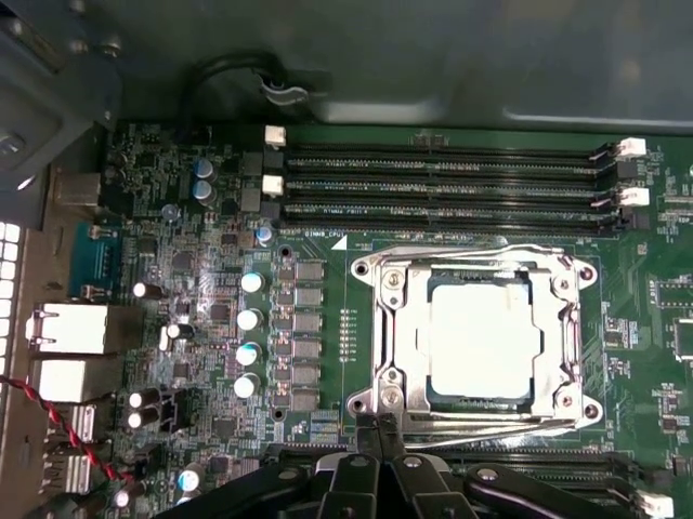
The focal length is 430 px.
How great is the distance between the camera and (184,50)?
141mm

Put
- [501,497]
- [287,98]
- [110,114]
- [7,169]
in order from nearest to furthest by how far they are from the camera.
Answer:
[501,497] → [7,169] → [110,114] → [287,98]

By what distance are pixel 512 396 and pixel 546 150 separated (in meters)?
0.104

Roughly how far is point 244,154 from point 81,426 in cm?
12.3

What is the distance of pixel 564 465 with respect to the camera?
0.166 metres

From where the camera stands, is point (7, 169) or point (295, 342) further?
point (295, 342)

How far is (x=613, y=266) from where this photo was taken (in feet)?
0.590

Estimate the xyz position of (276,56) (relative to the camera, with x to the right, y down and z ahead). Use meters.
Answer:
(-0.024, -0.071, 0.146)

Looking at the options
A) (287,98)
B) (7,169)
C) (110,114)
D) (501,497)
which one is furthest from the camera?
(287,98)

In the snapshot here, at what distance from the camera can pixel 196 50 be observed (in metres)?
0.141

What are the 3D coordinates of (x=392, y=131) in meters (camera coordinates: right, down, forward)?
(0.020, -0.058, 0.186)

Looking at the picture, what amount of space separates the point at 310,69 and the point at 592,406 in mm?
172

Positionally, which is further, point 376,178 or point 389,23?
point 376,178

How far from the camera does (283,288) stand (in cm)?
17.8

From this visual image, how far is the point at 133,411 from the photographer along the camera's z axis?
0.161 m

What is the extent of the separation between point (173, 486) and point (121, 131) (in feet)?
0.495

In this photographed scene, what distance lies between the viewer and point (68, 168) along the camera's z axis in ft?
0.535

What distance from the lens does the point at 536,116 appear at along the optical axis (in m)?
0.179

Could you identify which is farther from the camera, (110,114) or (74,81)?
(110,114)

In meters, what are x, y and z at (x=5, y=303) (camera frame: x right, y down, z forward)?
(-0.111, 0.013, 0.138)

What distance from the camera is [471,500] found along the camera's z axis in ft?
0.331

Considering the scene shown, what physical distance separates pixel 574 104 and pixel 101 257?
20.0 centimetres

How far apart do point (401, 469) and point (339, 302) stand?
0.083 meters
